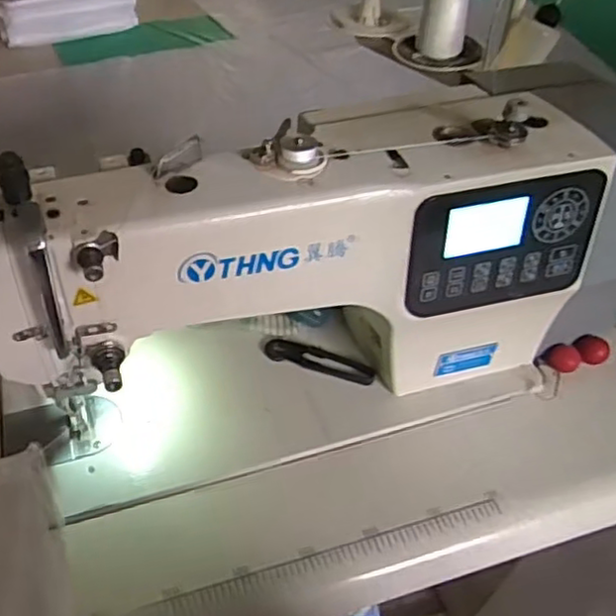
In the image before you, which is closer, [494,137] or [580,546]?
[494,137]

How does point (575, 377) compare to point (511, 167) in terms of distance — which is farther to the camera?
point (575, 377)

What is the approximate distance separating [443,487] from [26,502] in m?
0.327

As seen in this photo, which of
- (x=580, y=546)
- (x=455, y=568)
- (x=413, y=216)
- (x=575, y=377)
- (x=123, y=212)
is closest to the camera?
(x=123, y=212)

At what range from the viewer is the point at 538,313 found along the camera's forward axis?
0.613 m

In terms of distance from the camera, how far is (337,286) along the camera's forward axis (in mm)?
488

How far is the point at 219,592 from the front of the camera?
0.478m

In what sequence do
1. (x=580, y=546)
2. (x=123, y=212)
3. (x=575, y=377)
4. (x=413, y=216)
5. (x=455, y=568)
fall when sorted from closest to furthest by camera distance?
(x=123, y=212), (x=413, y=216), (x=455, y=568), (x=575, y=377), (x=580, y=546)

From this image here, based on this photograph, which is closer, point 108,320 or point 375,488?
point 108,320

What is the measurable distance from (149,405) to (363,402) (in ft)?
0.629

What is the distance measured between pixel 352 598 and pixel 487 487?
0.143 meters

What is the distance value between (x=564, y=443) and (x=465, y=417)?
0.085 metres

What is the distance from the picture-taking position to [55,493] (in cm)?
51.4

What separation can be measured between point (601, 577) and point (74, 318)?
736 mm

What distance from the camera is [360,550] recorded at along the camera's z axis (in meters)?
0.511

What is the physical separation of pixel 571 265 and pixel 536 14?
386 millimetres

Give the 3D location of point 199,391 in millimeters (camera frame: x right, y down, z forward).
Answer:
(-100, 75, 599)

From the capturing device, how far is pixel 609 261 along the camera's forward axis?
65.8 cm

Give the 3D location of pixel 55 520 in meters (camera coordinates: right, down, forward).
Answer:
(-0.194, 0.163, 0.500)

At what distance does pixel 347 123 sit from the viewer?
0.500 m

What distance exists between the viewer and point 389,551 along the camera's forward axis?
1.683ft

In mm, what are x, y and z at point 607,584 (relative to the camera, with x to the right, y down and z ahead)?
(353, 329, 853)

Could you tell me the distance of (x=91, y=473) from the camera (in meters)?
0.533
